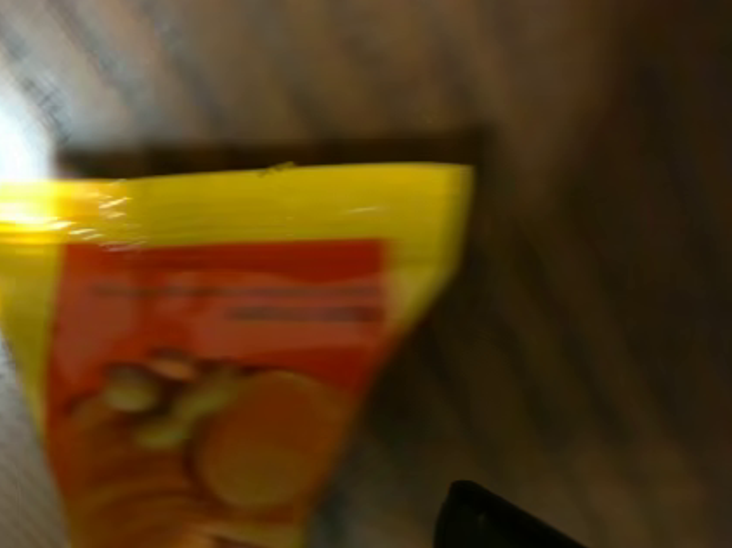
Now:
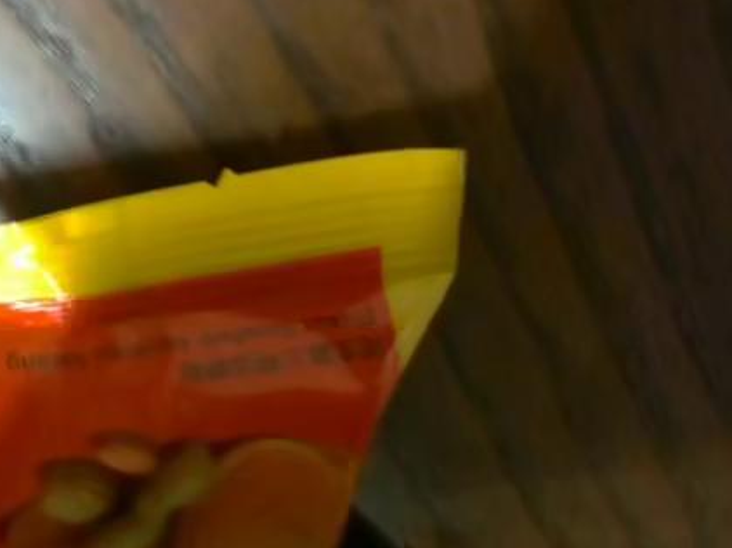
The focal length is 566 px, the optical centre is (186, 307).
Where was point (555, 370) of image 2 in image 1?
[523, 371]
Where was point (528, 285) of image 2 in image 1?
[494, 294]
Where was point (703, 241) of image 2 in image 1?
[641, 264]
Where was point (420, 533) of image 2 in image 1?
[408, 520]
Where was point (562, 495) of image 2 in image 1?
[537, 492]
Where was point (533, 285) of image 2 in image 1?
[499, 294]
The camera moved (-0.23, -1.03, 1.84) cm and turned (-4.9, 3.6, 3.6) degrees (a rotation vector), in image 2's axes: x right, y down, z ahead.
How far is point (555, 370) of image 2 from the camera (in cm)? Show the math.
In image 1: (523, 371)
Lens distortion: small
With the camera's turn undone = (523, 371) rotated by (4.9, -3.6, -3.6) degrees = (477, 302)
Parallax in x = 477 - 555 = -78 px
Pixels from centre = 477 - 186 = 291 px
Depth = (focal length × move right - pixels from centre × move ahead) / parallax = (566 × (-0.23) - 291 × 1.84) / (-78) = (-130.18 - 535.44) / (-78) = -665.62 / (-78) = 8.5 cm
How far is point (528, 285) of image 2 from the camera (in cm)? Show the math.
In image 1: (494, 294)
Lens distortion: small
With the camera's turn undone = (494, 294) rotated by (4.9, -3.6, -3.6) degrees = (448, 229)
Parallax in x = 448 - 528 = -80 px
Pixels from centre = 448 - 186 = 262 px
Depth = (focal length × move right - pixels from centre × move ahead) / parallax = (566 × (-0.23) - 262 × 1.84) / (-80) = (-130.18 - 482.08) / (-80) = -612.26 / (-80) = 7.7 cm
